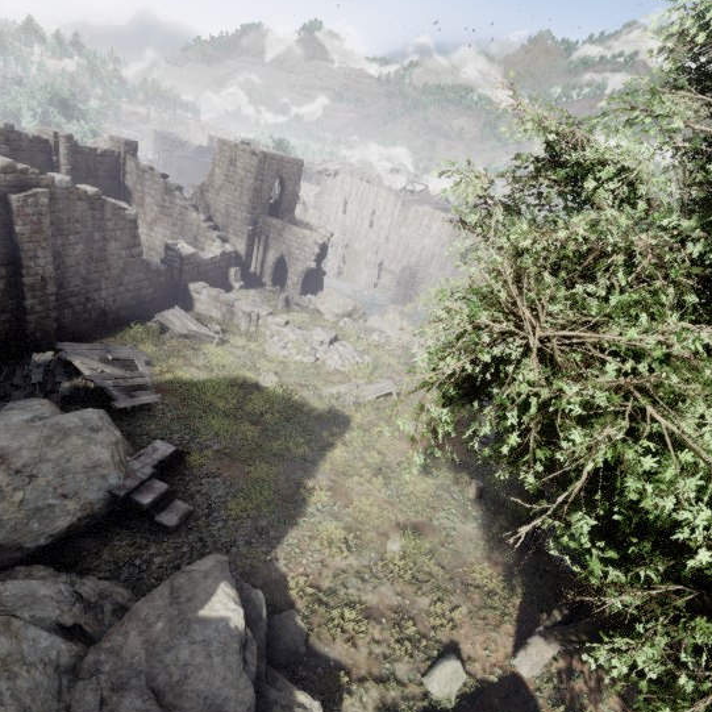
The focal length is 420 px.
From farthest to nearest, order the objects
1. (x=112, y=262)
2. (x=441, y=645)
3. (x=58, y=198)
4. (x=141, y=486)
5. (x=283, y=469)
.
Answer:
(x=112, y=262) > (x=58, y=198) > (x=283, y=469) > (x=141, y=486) > (x=441, y=645)

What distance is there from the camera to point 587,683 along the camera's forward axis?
9.63m

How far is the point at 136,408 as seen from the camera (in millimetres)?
16098

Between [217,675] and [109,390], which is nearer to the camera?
[217,675]

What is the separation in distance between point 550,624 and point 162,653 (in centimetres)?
799

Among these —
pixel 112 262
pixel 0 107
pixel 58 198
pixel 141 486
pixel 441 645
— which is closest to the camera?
pixel 441 645

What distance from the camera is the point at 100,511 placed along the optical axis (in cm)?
1092

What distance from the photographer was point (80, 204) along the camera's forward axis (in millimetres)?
18336

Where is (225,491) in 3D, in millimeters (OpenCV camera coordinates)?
(-4094, 4267, 13063)

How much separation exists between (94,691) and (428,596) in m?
7.56

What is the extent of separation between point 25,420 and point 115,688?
27.6 ft

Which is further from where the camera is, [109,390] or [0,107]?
[0,107]

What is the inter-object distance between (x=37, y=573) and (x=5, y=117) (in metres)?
82.8

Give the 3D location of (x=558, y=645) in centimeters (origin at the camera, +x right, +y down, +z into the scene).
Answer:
(431, 617, 872)

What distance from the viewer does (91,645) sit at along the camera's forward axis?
24.7ft

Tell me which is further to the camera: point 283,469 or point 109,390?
point 109,390

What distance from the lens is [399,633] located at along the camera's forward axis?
9.82 metres

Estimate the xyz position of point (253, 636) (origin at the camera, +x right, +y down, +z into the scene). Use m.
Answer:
(-1.99, 5.43, 7.94)

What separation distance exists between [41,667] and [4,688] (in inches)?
32.9

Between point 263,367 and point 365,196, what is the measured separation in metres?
52.3

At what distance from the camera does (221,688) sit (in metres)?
6.85

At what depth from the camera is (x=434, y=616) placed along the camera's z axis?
10259 mm

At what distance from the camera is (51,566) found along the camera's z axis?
9.84 m
